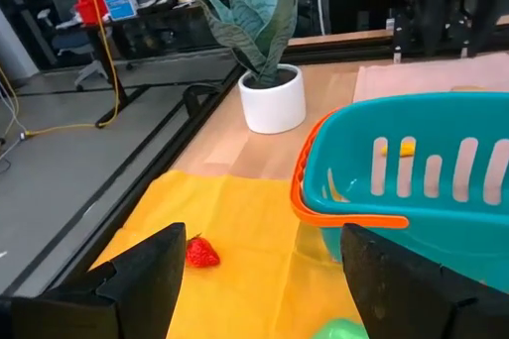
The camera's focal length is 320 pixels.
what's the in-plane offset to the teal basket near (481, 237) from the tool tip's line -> Move 13.2 centimeters right and 3.8 centimeters down to align with the teal basket.
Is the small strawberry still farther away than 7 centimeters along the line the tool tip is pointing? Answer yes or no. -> Yes
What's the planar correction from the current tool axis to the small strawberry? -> Move 4.5 centimeters left and 12.0 centimeters down.
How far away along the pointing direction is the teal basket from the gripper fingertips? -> 6.6 centimeters more.
